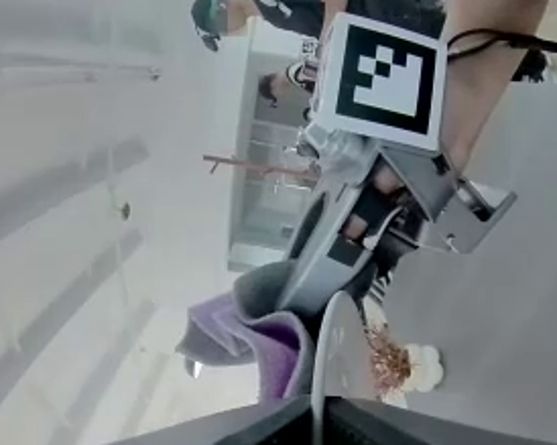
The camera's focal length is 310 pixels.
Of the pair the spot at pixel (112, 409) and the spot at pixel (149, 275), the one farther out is the spot at pixel (149, 275).
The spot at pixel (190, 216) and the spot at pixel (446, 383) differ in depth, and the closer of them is the spot at pixel (446, 383).
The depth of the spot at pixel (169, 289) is 19 feet.
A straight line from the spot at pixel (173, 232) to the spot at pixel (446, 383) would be 17 feet long.
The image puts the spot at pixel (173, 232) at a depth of 18 feet.
